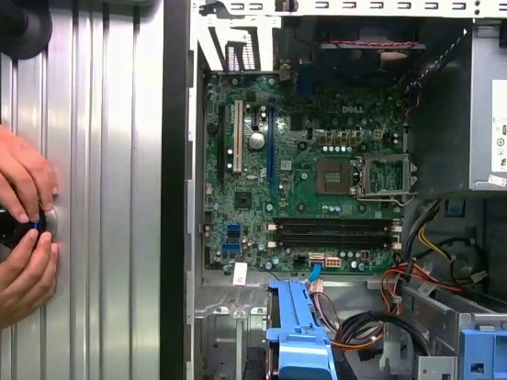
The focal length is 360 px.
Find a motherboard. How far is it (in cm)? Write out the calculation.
Position in the image: (307, 172)
Opposite edges: (205, 171), (410, 176)
Size in the image = √((410 - 205)² + (176 - 171)²) = 205 px
Real size ≈ 24.5 cm
Depth = focal length × real size / size in the image = 360 × 24.5 / 205 = 43.0 cm
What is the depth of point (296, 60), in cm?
40.3
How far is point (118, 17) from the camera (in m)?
0.462
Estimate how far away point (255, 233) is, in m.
0.449
